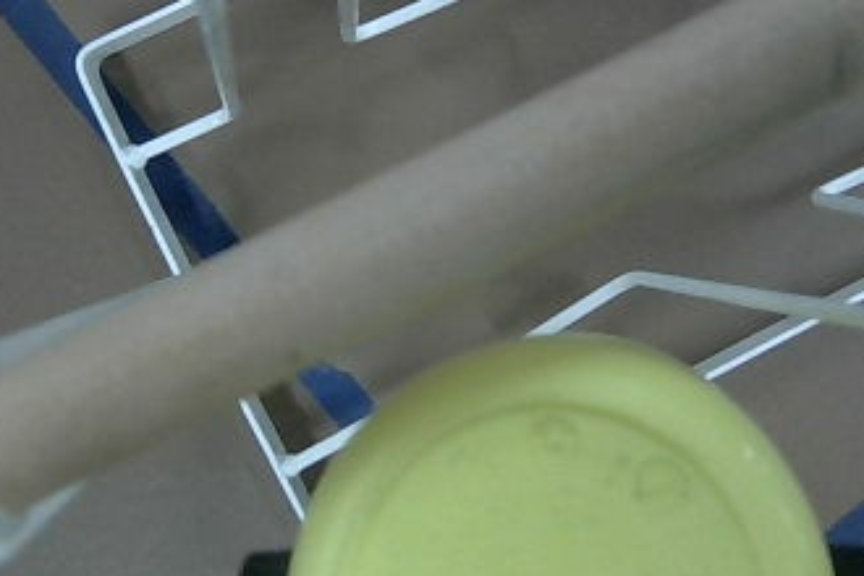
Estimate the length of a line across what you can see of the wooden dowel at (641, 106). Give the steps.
True span: about 1.2 cm
Edge pixels: (618, 59), (675, 174)
Apparent span = sqrt((675 - 618)^2 + (174 - 59)^2) = 128 px
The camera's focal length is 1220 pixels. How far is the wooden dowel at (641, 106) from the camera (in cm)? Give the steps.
Distance from the camera = focal length * true span / apparent span = 1220 * 1.2 / 128 = 11.4 cm
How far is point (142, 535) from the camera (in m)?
0.278
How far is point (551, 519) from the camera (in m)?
0.132
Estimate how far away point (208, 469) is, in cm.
27.9
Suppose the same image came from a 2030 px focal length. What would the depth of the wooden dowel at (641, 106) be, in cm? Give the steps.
Distance from the camera = focal length * true span / apparent span = 2030 * 1.2 / 128 = 19.0 cm
